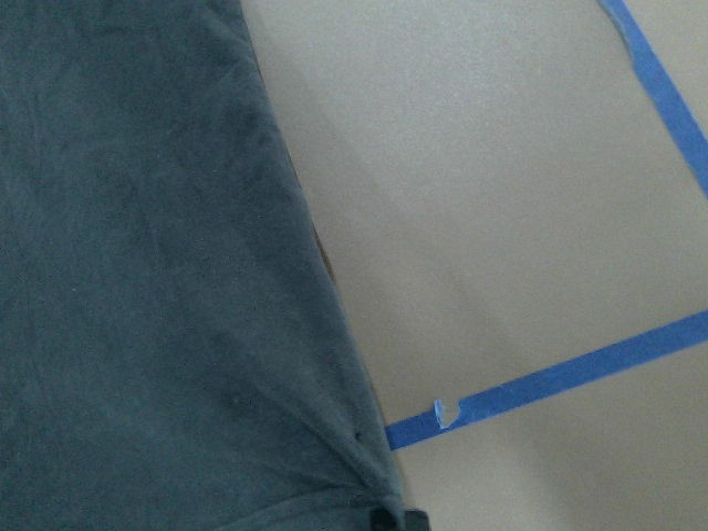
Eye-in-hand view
The camera is separated from the point at (133, 141) by 261 mm.
The camera is separated from the point at (189, 25) by 262 mm.
The camera is separated from the point at (689, 470) by 174 mm.
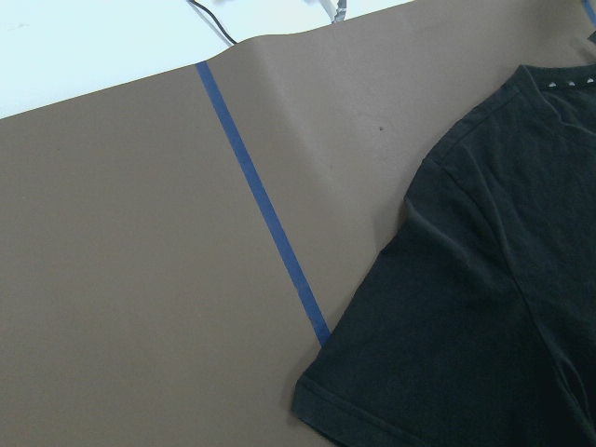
The camera is separated from the point at (257, 24) by 524 mm.
The camera is separated from the point at (59, 152) by 335 mm.
The camera is separated from the point at (485, 142) by 376 mm.
